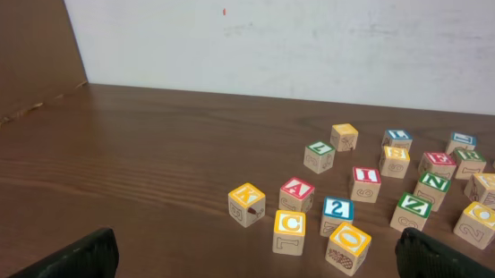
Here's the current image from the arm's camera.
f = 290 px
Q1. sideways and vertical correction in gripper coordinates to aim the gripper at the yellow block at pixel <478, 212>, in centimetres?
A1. 22.9 centimeters to the right and 12.1 centimeters down

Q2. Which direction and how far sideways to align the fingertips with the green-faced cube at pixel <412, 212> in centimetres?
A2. 16.1 centimeters to the right

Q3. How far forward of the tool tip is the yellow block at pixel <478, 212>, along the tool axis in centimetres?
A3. approx. 16.3 centimeters

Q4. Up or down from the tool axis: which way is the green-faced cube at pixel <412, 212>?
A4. down

